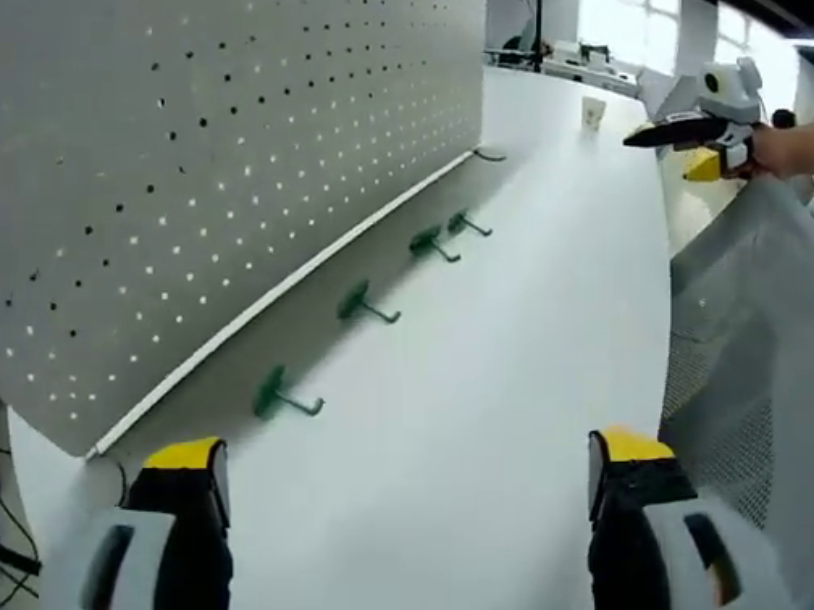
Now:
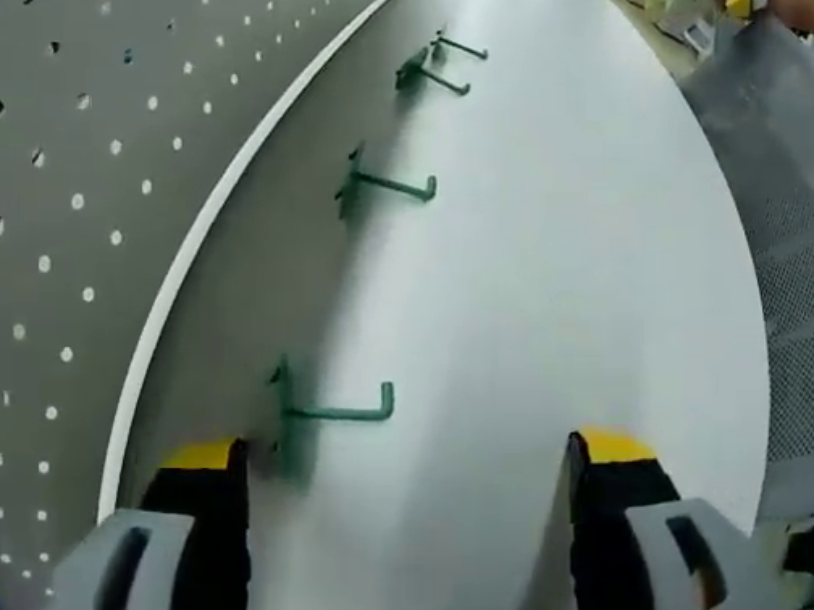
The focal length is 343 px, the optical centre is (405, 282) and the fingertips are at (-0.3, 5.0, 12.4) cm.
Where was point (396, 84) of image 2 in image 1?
[409, 249]
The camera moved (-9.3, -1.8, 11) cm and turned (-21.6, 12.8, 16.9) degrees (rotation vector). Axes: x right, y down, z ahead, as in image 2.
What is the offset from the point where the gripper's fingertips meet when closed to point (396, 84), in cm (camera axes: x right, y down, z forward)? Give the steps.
Match in image 1: (409, 249)
Lens distortion: significant, but it mostly cancels in the depth
Without the rotation = (409, 249) rotated by (21.6, -12.8, -16.9) degrees = (295, 118)
Parallax in x = 295 - 396 = -101 px
Pixels from centre = 295 - 405 = -110 px
Depth = (focal length * move right - pixels from centre * move ahead) / parallax = (343 * (-9.3) - (-110) * 11) / (-101) = (-3189.9 - (-1210)) / (-101) = -1979.9 / (-101) = 19.6 cm
Right of the camera ~ -0.6 cm
Down from the camera ~ -12.8 cm
From the fingertips = (right, down, depth) - fingertips = (-0.6, -12.8, 19.6) - (-0.3, 5.0, 12.4) = (-0.3, -17.8, 7.2) cm
Between the fingers? no
